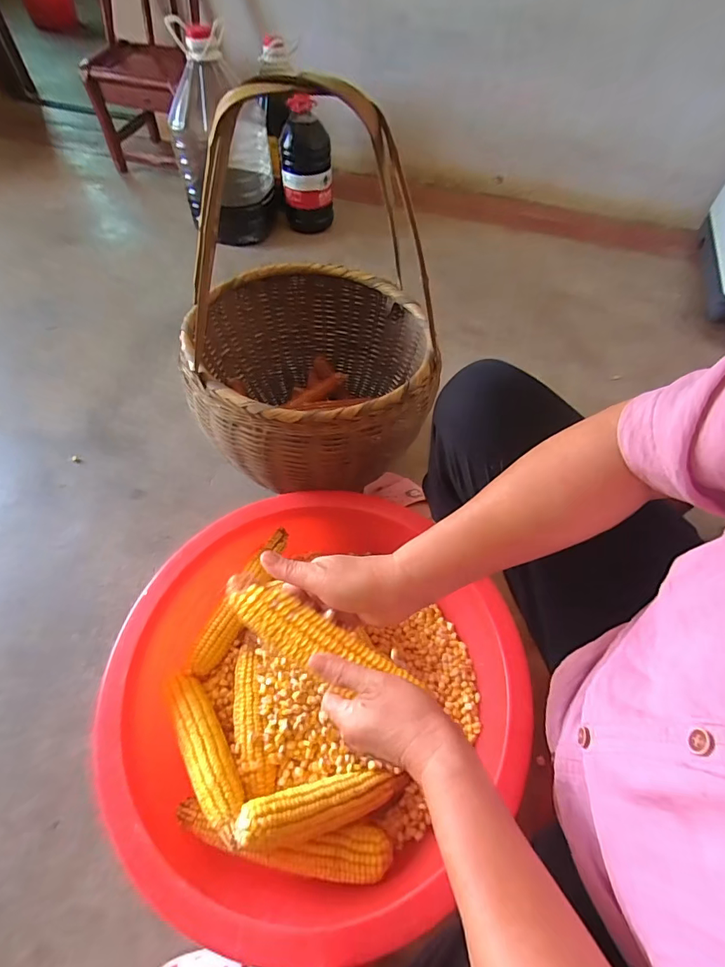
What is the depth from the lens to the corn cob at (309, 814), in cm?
49.6
